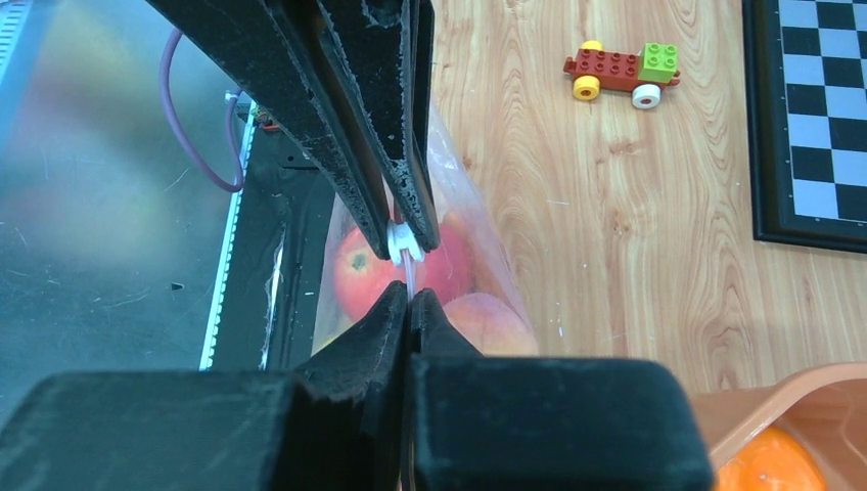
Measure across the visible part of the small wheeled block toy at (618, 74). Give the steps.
True size ≈ 11.3 cm
Endpoints: (564, 72), (676, 77)
Size in the image = sqrt((676 - 564)^2 + (77 - 72)^2) = 112 px
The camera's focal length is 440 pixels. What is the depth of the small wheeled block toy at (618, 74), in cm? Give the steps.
Distance = focal length * true size / size in the image = 440 * 11.3 / 112 = 44.4 cm
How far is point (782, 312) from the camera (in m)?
0.406
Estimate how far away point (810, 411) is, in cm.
31.6
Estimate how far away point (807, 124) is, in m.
0.421
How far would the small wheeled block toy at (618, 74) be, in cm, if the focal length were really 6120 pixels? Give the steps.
Distance = focal length * true size / size in the image = 6120 * 11.3 / 112 = 617.5 cm
